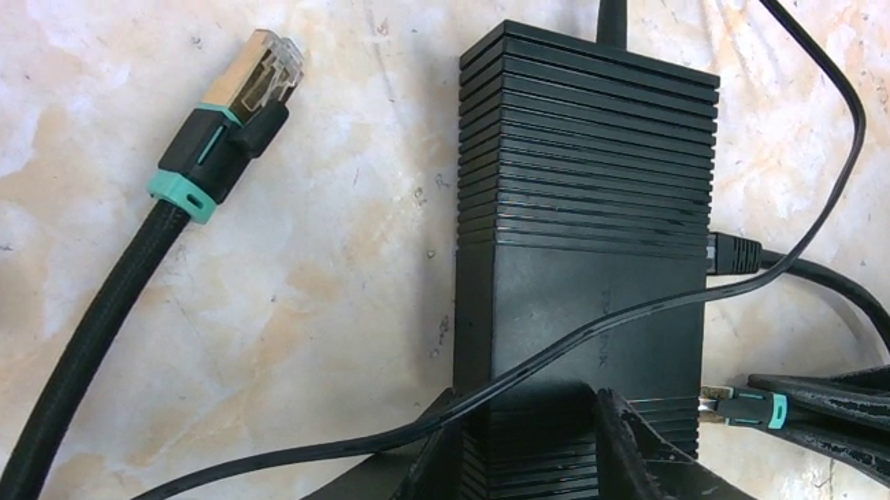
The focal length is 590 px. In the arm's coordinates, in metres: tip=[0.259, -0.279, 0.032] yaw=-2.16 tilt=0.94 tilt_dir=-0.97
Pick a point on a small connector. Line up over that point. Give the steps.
Small connector: pixel (233, 123)
Where the gripper would land: (531, 405)
Offset right in the picture ~ -0.068 m
Offset up in the picture ~ 0.062 m
Picture right, in the arm's axes = (cos(yaw), sin(yaw)) = (cos(-2.16), sin(-2.16)) = (-0.556, -0.831)
Picture up, in the arm's axes = (-sin(yaw), cos(yaw)) = (0.831, -0.556)
Move = offset right * picture right + offset up * picture up = -0.068 * (-0.556, -0.831) + 0.062 * (0.831, -0.556) = (0.089, 0.022) m
Target = tip + move = (0.259, -0.279) + (0.089, 0.022) = (0.348, -0.257) m
Distance to move = sqrt(0.089**2 + 0.022**2) = 0.092 m
Lined up to begin with (within 0.02 m)? 0.092 >= 0.02, so no
